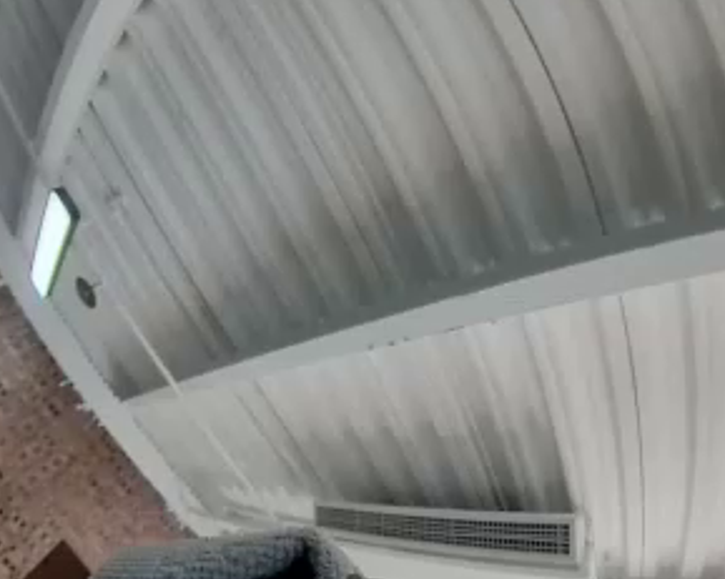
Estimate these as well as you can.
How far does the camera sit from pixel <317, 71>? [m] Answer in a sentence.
The image puts pixel <317, 71> at a depth of 1.23 metres.
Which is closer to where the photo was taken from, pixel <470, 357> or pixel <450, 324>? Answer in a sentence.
Measured from the camera, the closer of pixel <470, 357> and pixel <450, 324> is pixel <450, 324>.
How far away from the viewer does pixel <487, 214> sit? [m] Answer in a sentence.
The image puts pixel <487, 214> at a depth of 1.16 metres.
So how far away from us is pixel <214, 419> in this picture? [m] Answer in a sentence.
The camera sees pixel <214, 419> at a depth of 2.62 metres.
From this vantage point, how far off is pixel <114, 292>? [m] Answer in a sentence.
The camera is separated from pixel <114, 292> by 2.38 metres.
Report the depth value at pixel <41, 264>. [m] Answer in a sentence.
Relative to the camera, pixel <41, 264> sits at a depth of 1.94 metres.
